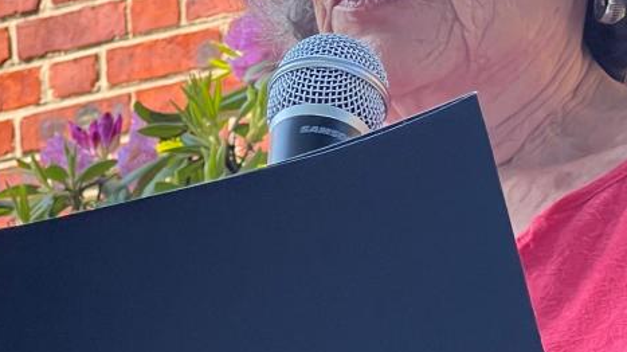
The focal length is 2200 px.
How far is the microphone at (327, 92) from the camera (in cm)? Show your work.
Edges: (321, 34), (321, 149)
Physical size across the view ≈ 6.9 cm
Apparent size = 149 - 34 = 115 px
Depth = focal length · physical size / apparent size = 2200 · 6.9 / 115 = 132.0 cm
